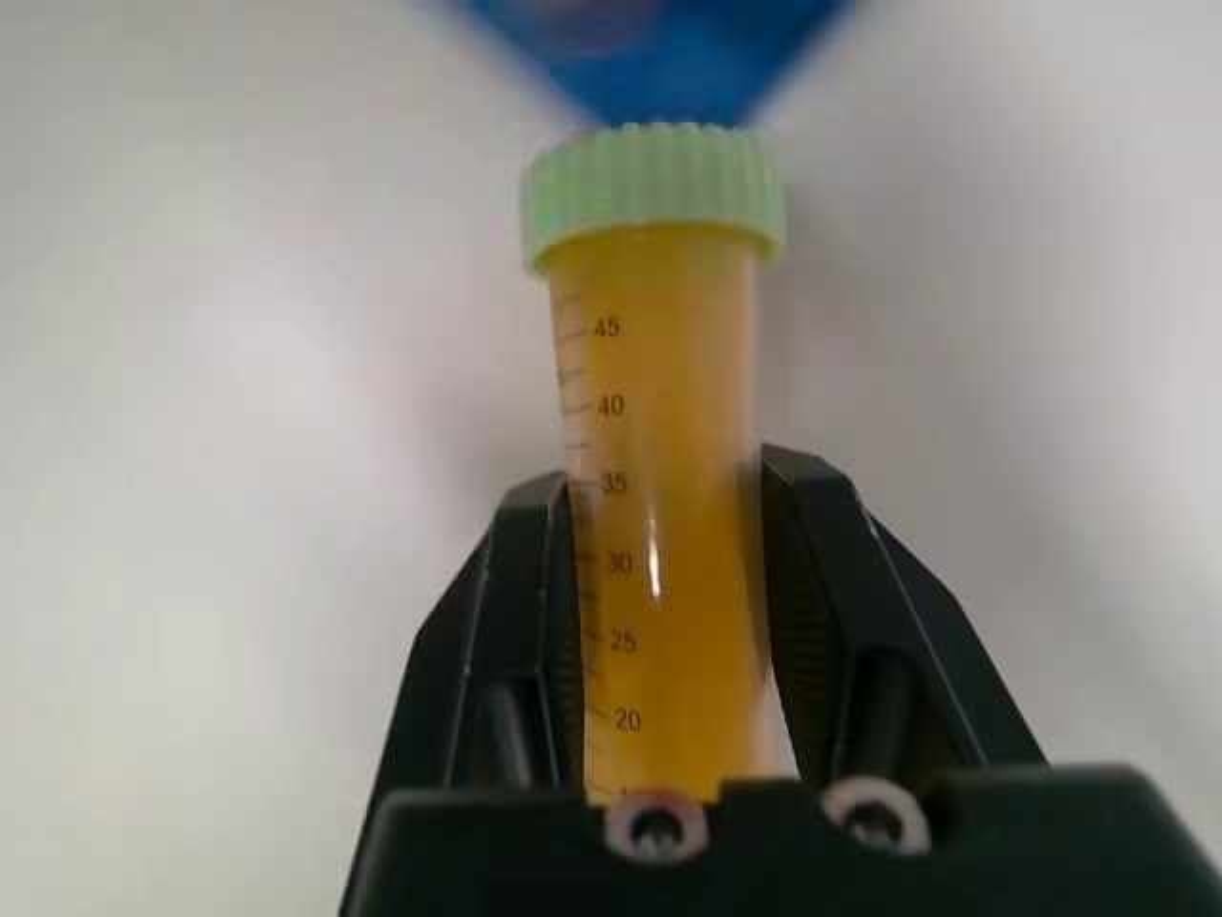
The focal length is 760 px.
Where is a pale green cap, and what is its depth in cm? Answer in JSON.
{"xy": [638, 172], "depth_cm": 8.2}
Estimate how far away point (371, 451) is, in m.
0.12
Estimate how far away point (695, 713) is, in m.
0.09
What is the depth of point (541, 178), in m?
0.09
